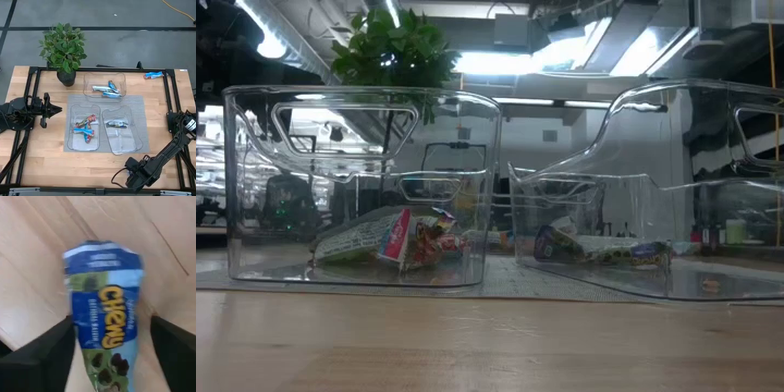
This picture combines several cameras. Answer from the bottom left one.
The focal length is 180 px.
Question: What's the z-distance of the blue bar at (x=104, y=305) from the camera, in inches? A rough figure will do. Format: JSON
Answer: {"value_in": 3}

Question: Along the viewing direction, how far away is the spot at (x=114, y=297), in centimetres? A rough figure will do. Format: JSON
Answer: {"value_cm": 8}

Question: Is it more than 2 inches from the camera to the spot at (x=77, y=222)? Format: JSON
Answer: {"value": true}

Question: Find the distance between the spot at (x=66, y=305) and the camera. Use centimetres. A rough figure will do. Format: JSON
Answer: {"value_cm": 11}

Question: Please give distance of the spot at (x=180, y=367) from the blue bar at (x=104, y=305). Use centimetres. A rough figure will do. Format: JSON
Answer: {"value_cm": 4}

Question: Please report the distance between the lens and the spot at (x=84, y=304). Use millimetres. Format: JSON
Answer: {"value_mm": 81}

